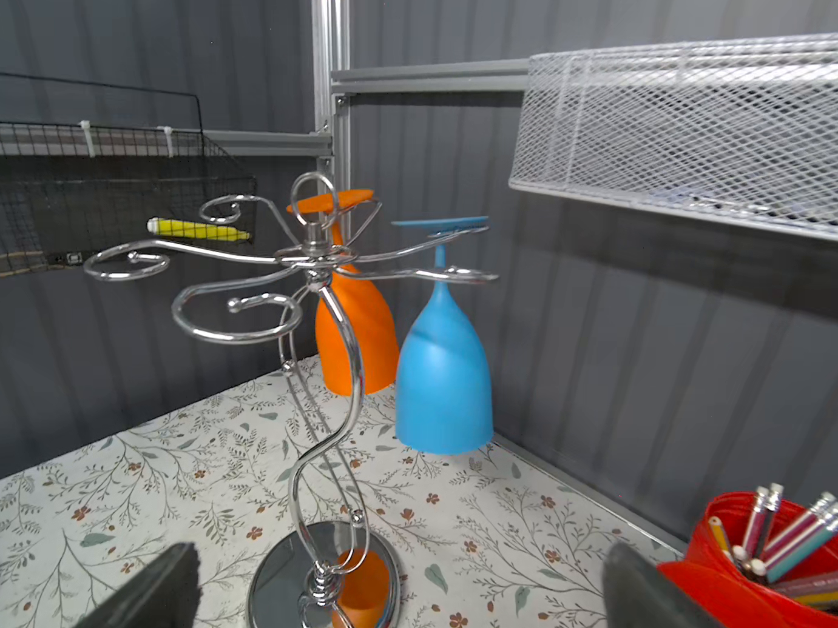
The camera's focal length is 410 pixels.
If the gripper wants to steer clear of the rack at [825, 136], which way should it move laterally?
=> left
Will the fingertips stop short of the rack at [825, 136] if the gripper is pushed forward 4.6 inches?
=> yes
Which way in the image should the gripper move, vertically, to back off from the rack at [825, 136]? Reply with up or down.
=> down
